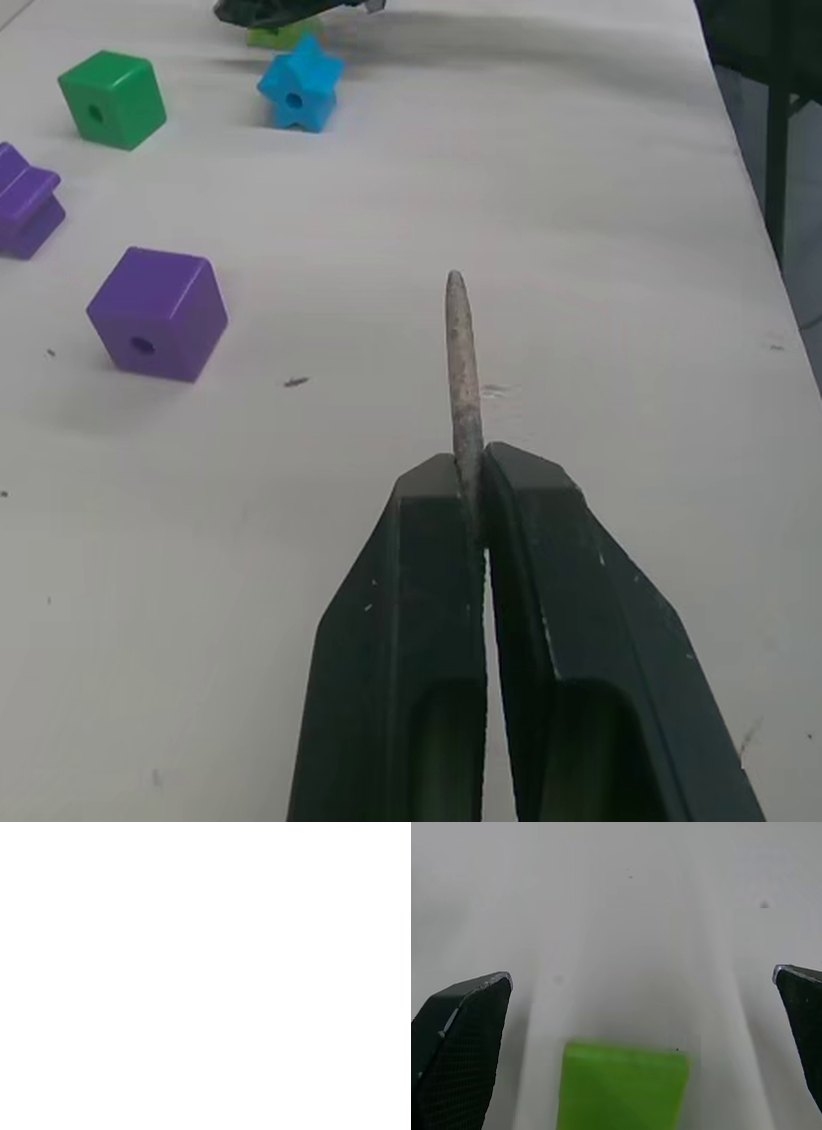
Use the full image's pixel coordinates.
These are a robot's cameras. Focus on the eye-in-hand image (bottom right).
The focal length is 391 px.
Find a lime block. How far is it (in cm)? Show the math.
Pixel: (620, 1102)
Edge pixels: (558, 1093), (680, 1110)
Span in the image = √((680 - 558)² + (1110 - 1093)²) = 123 px
Real span ≈ 2.9 cm
Depth = focal length × real span / span in the image = 391 × 2.9 / 123 = 9.2 cm
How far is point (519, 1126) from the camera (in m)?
0.096
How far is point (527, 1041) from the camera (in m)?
0.112
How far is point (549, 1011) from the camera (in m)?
0.119
